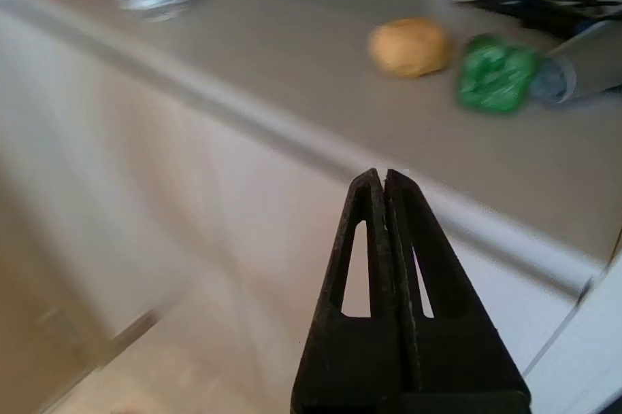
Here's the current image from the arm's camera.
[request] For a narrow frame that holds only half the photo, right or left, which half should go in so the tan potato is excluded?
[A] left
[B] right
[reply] [A]
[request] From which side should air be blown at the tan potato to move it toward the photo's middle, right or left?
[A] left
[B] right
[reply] [B]
